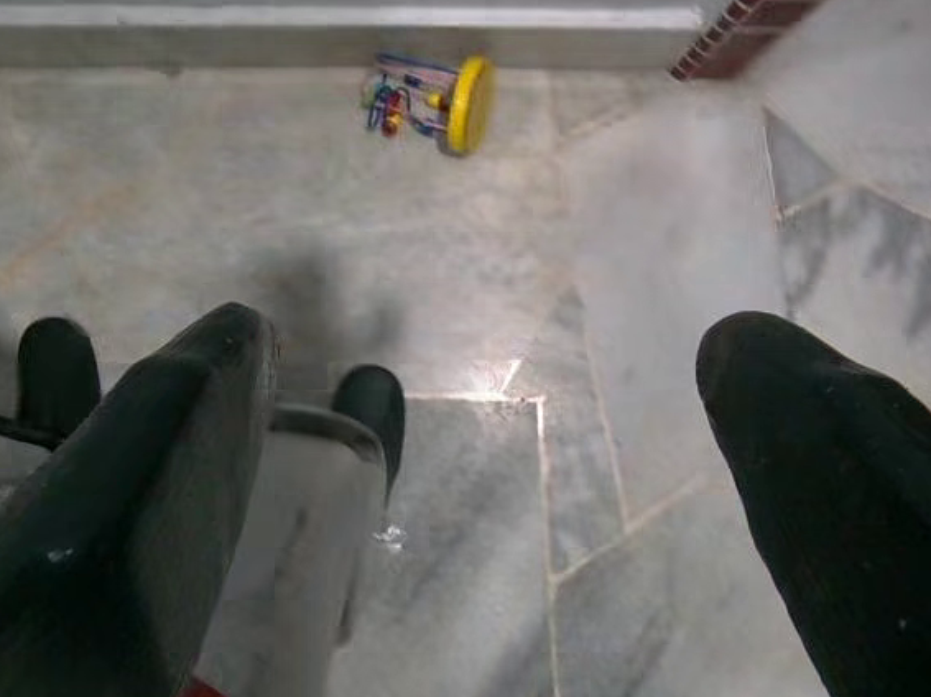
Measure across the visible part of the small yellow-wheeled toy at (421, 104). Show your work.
Actual size ≈ 12.4 cm
Edge pixels: (364, 104), (489, 106)
Apparent size = √((489 − 364)² + (106 − 104)²) = 125 px
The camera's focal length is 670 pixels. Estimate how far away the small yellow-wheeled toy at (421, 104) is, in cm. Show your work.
Depth = focal length × actual size / apparent size = 670 × 12.4 / 125 = 66.5 cm
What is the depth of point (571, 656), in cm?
62.0
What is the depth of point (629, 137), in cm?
66.4
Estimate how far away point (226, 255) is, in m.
0.650
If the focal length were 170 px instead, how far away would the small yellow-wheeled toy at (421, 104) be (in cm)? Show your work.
Depth = focal length × actual size / apparent size = 170 × 12.4 / 125 = 16.9 cm
